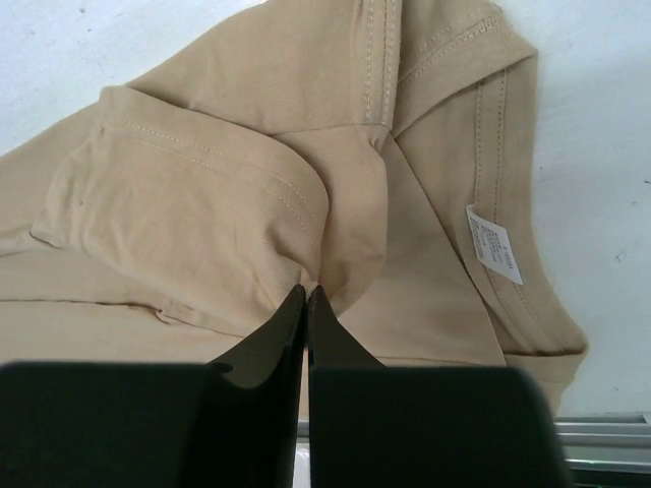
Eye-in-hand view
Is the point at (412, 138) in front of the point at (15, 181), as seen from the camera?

Yes.

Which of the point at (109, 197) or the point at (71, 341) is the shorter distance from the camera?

point at (109, 197)

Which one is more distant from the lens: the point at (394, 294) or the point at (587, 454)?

point at (587, 454)

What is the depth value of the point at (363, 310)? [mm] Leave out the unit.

234

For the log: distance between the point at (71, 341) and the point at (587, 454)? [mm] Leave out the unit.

393

